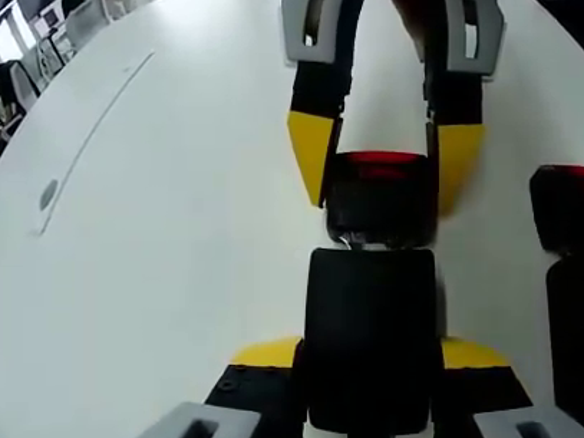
What's the 3D distance pixel <403, 162> to pixel <479, 335>, in millimeters?
About 93 mm.
depth of pixel <479, 335>
Use millimeters.
About 114 mm.
Depth check: which is nearer the camera, pixel <207, 145> or pixel <142, 275>?
Pixel <142, 275>.
how far between pixel <142, 275> and pixel <200, 135>
Use millimeters.
About 114 mm.
Which object, pixel <200, 135> or pixel <269, 395>, has more distance to the camera?
Pixel <200, 135>.
How far from the camera would you say pixel <403, 162> is, in millimeters?
About 140 mm.
